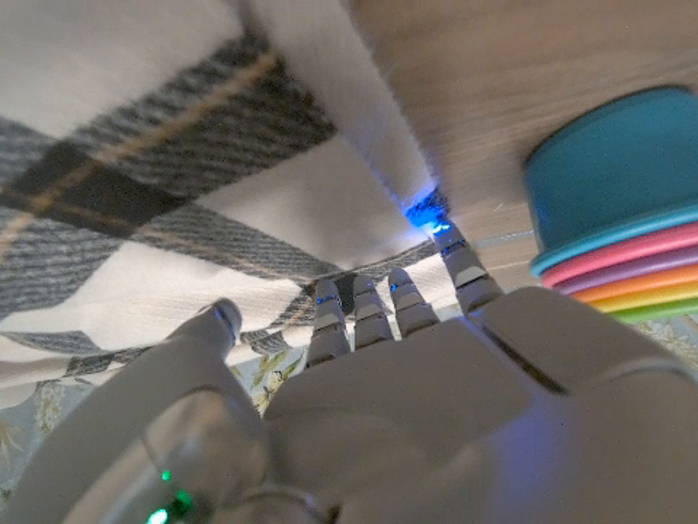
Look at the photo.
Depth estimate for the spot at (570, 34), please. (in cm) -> 9.0cm
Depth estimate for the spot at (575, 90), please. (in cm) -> 11.1cm
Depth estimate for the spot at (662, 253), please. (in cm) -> 10.3cm
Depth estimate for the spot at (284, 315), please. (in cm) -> 24.7cm
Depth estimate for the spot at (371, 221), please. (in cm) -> 16.9cm
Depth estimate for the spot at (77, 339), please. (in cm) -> 20.7cm
